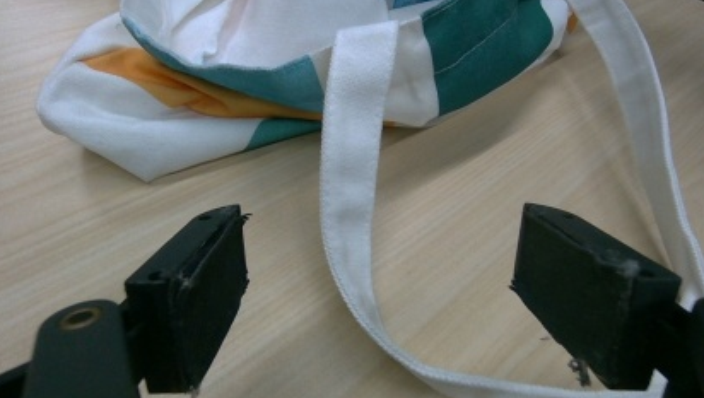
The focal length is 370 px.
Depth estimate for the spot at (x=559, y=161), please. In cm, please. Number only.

22

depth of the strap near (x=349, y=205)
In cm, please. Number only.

14

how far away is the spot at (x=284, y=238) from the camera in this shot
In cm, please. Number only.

16

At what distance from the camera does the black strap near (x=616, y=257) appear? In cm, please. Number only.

Black strap not found.

